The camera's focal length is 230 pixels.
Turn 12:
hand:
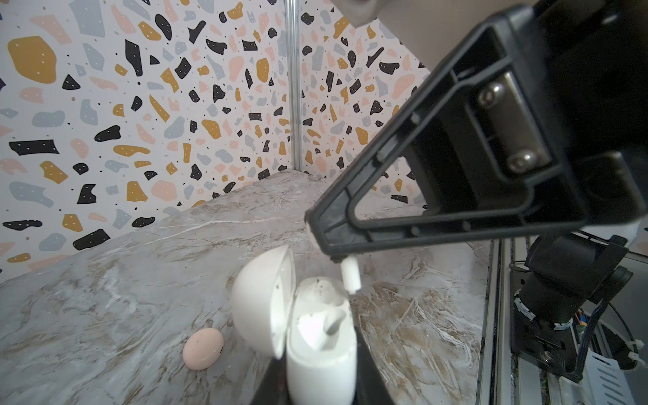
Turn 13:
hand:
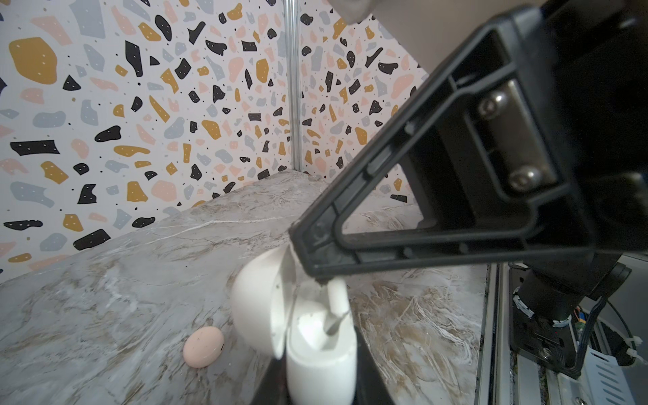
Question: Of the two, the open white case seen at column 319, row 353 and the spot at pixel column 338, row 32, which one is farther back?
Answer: The spot at pixel column 338, row 32.

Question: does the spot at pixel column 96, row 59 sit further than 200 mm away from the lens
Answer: Yes.

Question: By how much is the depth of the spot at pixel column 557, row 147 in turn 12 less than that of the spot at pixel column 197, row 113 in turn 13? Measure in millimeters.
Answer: 554 mm.

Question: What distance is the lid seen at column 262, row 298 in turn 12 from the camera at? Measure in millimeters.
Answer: 68 mm.

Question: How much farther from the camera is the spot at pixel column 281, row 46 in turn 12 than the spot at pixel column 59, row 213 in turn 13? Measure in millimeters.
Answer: 304 mm.

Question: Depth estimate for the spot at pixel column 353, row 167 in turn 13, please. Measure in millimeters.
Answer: 69 mm.

